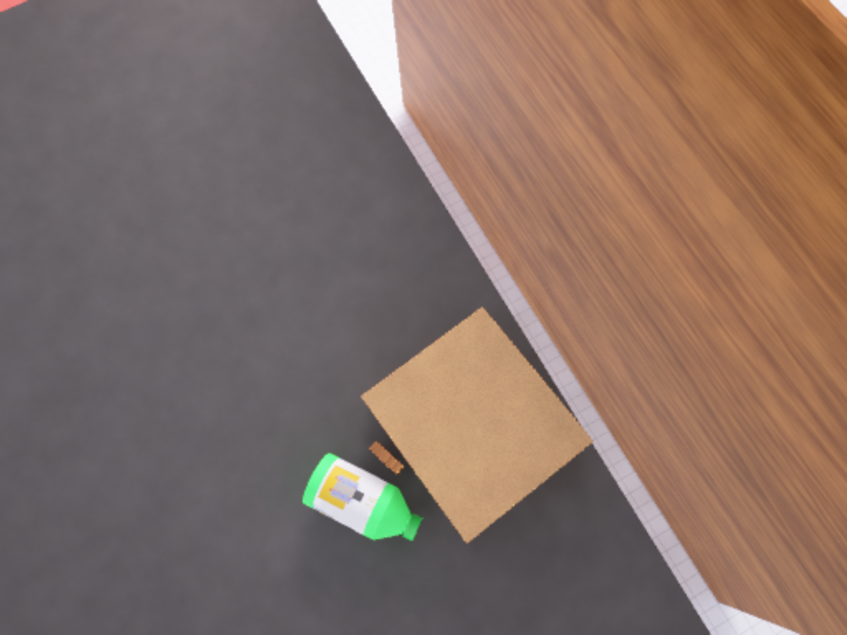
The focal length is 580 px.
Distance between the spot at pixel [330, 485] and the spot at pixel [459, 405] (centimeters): 18.7cm
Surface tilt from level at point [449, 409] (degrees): 0°
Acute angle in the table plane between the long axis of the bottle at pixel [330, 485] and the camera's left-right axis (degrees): 26°
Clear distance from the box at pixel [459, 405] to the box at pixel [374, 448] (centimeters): 0.9cm
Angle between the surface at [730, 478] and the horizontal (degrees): 90°
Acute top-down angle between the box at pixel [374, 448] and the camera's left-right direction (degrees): 42°
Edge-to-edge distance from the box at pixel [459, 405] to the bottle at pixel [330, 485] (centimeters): 2.7cm
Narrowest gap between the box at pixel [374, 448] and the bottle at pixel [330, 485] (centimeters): 1.6cm
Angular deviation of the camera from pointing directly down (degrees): 17°
